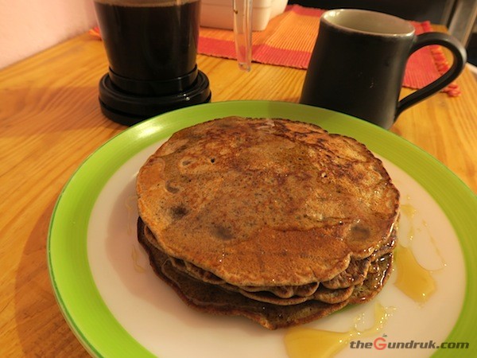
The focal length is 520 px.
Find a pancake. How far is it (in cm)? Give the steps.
Position in the image: (267, 219)
Opposite edges: (138, 198), (393, 239)
Size in the image = √((393 - 138)² + (239 - 198)²) = 258 px
Physical size ≈ 14.7 cm
Distance = focal length × physical size / size in the image = 520 × 14.7 / 258 = 29.6 cm
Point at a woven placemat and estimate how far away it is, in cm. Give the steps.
Position in the image: (303, 38)
Opposite edges: (200, 31), (448, 64)
Size in the image = √((448 - 200)² + (64 - 31)²) = 250 px
Physical size ≈ 28.3 cm
Distance = focal length × physical size / size in the image = 520 × 28.3 / 250 = 58.9 cm
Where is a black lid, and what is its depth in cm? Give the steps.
Position in the image: (148, 104)
Opposite edges: (101, 106), (211, 94)
Size in the image = √((211 - 101)² + (106 - 94)²) = 111 px
Physical size ≈ 8.9 cm
Distance = focal length × physical size / size in the image = 520 × 8.9 / 111 = 41.7 cm
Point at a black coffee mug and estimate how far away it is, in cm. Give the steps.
Position in the image: (370, 64)
Opposite edges: (308, 71), (465, 56)
Size in the image = √((465 - 308)² + (71 - 56)²) = 158 px
Physical size ≈ 11.8 cm
Distance = focal length × physical size / size in the image = 520 × 11.8 / 158 = 38.8 cm
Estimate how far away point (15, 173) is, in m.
0.365
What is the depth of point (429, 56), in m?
0.576
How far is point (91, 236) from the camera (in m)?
0.300
